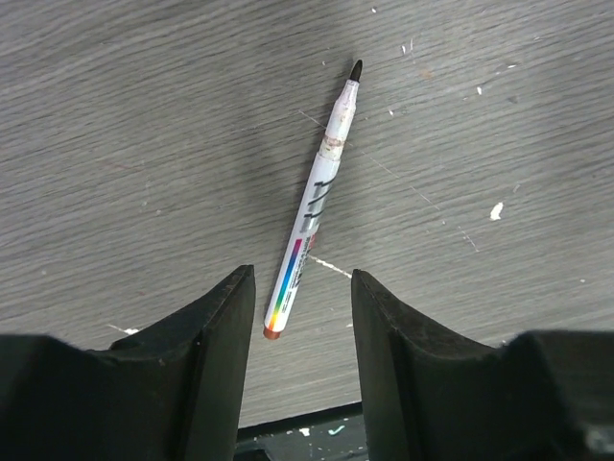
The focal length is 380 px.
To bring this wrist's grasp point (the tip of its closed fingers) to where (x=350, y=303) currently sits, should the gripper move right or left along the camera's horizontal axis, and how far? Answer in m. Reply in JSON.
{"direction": "right", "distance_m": 0.025}

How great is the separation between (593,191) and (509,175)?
43 mm

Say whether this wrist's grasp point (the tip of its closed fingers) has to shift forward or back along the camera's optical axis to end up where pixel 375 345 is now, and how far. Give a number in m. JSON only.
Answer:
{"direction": "back", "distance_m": 0.053}

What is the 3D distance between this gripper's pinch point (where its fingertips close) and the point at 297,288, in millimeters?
40

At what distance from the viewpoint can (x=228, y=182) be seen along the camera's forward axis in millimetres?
157

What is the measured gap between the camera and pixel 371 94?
142 mm

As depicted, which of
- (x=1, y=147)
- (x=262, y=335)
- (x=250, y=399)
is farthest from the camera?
(x=250, y=399)

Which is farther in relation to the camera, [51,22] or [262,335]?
[262,335]

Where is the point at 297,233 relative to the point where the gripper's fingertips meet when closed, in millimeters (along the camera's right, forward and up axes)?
(-2, 16, 16)

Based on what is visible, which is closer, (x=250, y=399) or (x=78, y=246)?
(x=78, y=246)

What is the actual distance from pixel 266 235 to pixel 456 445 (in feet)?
0.416

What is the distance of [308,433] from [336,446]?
0.026m

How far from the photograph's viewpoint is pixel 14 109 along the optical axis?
137mm

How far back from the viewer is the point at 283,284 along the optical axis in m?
0.177

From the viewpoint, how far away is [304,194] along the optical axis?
0.158 metres

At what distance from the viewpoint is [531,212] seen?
0.173m

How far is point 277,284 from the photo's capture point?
0.586 ft

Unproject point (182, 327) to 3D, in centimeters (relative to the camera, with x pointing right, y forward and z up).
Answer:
(-2.8, 8.4, -2.1)

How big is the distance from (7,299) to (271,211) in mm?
138

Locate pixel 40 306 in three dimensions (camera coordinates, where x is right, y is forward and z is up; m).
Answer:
(-0.133, 0.185, -0.037)

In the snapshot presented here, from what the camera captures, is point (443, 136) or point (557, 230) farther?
point (557, 230)

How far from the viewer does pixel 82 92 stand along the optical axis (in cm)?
13.5

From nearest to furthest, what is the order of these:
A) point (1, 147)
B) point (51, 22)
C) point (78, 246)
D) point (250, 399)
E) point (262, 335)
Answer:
point (51, 22), point (1, 147), point (78, 246), point (262, 335), point (250, 399)

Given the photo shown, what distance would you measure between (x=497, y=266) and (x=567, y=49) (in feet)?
0.324

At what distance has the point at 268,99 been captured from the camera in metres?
0.140

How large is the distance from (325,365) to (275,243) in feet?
0.292

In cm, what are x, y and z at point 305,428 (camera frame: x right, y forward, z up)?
(-0.1, 25.0, -13.1)
